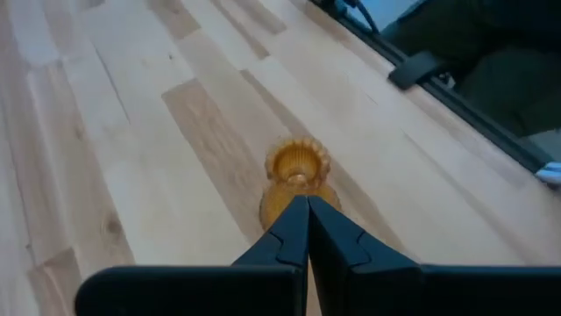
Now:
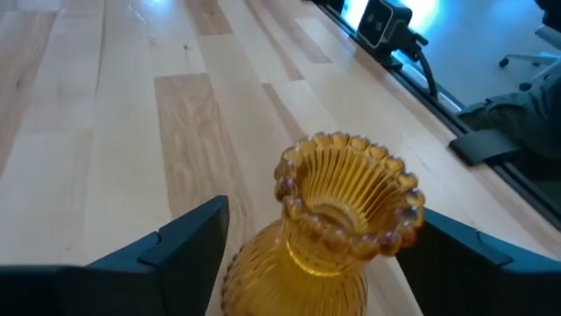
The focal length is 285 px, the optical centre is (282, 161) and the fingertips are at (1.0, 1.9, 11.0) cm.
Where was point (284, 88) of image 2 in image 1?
[256, 68]
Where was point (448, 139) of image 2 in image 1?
[387, 71]
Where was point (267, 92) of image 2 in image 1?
[245, 77]
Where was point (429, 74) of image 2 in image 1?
[367, 15]
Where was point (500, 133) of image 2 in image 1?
[428, 53]
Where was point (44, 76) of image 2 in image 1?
[89, 123]
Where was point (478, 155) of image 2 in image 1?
[410, 79]
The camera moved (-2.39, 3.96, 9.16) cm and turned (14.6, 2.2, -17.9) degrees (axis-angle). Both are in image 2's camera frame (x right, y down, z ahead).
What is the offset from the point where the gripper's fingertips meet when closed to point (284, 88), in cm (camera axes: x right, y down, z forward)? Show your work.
In image 1: (256, 68)
Lens distortion: small
With the camera's turn undone = (256, 68) rotated by (-14.6, -2.2, 17.9) degrees = (264, 138)
Disparity in y = 138 - 88 = 50 px
Pixels from centre = 138 - 161 = -23 px
Depth = (focal length * move down - pixels from centre * move ahead) / disparity = (285 * 3.96 - (-23) * 9.16) / 50 = (1128.6 - (-210.68)) / 50 = 1339.28 / 50 = 26.8 cm
Right of the camera = (x - centre x) * depth / focal length = (284 - 282) * 26.8 / 285 = 0.2 cm
Down from the camera = (y - centre y) * depth / focal length = (88 - 161) * 26.8 / 285 = -6.9 cm
Offset = (right, down, depth) - fingertips = (0.2, -6.9, 26.8) - (1.0, 1.9, 11.0) = (-0.8, -8.8, 15.8) cm
Between the fingers? no
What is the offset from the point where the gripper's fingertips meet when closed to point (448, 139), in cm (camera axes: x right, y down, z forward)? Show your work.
In image 1: (387, 71)
Lens distortion: small
With the camera's turn undone = (387, 71) rotated by (-14.6, -2.2, 17.9) degrees = (382, 179)
Disparity in x = 382 - 448 = -66 px
Pixels from centre = 382 - 282 = 100 px
Depth = (focal length * move right - pixels from centre * move ahead) / disparity = (285 * (-2.39) - 100 * 9.16) / (-66) = (-681.15 - 916) / (-66) = -1597.15 / (-66) = 24.2 cm
Right of the camera = (x - centre x) * depth / focal length = (448 - 282) * 24.2 / 285 = 14.1 cm
Down from the camera = (y - centre y) * depth / focal length = (139 - 161) * 24.2 / 285 = -1.9 cm
Offset = (right, down, depth) - fingertips = (14.1, -1.9, 24.2) - (1.0, 1.9, 11.0) = (13.1, -3.8, 13.2) cm
Between the fingers? no
